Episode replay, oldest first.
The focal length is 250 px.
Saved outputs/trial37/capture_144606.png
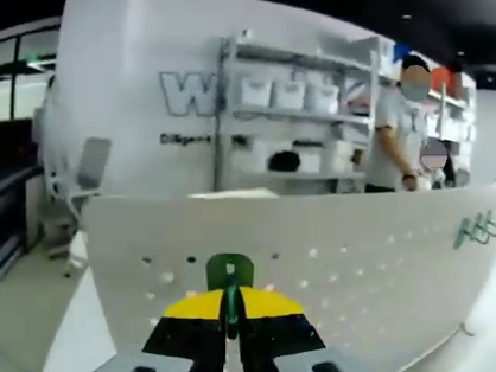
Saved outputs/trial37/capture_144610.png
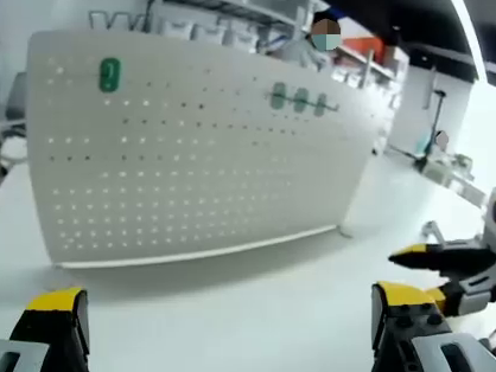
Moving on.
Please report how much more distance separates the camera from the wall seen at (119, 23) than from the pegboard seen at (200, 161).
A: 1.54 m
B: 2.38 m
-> A
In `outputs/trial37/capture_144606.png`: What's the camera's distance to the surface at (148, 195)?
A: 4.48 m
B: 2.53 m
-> B
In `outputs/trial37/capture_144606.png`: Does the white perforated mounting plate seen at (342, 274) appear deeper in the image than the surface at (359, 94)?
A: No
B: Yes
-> A
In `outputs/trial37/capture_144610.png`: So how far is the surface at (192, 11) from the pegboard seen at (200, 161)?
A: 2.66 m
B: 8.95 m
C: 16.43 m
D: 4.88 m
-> A
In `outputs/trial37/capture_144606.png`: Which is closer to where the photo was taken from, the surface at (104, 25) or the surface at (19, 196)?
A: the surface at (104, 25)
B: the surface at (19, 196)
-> B
